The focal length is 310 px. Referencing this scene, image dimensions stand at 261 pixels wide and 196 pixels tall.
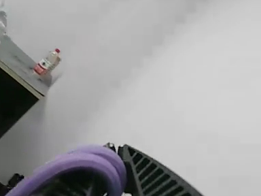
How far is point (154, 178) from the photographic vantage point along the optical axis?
0.107 meters

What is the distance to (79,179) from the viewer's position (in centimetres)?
10.8

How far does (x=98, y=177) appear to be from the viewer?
4.26 inches

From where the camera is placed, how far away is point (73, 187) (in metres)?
0.103

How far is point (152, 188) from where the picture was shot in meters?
0.102

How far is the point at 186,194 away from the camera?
97 millimetres

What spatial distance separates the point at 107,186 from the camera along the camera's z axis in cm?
10.9
